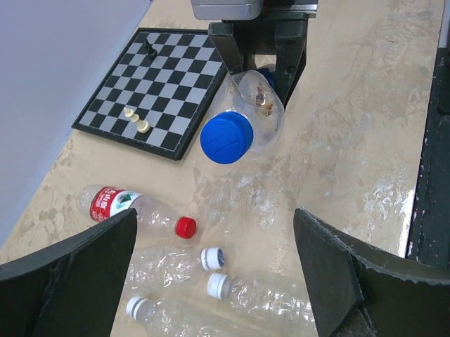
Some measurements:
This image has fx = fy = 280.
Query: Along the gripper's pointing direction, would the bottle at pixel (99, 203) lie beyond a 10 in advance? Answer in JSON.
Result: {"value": false}
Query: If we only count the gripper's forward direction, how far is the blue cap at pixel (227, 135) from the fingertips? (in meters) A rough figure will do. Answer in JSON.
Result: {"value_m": 0.05}
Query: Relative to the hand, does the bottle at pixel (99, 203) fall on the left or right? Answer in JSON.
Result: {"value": "left"}
